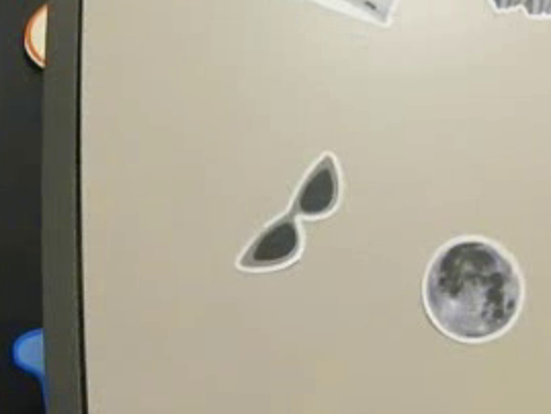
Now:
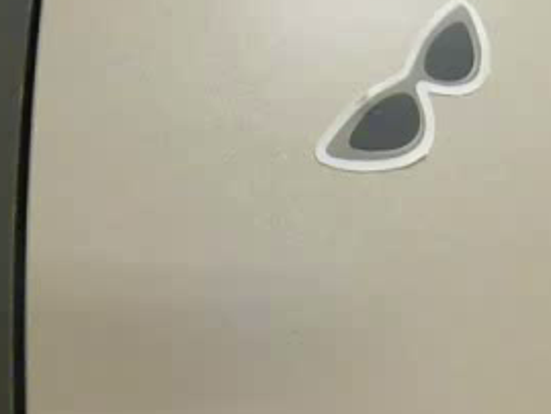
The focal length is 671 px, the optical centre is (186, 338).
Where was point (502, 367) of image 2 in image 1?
[350, 393]
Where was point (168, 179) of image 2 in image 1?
[153, 296]
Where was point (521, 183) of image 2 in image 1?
[362, 283]
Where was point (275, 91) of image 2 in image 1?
[208, 227]
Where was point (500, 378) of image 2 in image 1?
[349, 399]
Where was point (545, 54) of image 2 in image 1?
[388, 179]
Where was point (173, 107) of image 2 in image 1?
[154, 255]
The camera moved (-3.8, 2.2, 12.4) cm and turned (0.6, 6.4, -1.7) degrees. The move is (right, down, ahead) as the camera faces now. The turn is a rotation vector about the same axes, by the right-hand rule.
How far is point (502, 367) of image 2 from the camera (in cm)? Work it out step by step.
In image 1: (350, 393)
Lens distortion: too large to triangulate
Estimated depth ~ 14.3 cm
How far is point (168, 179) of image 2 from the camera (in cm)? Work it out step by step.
In image 1: (153, 296)
Lens distortion: too large to triangulate
Estimated depth ~ 13.9 cm
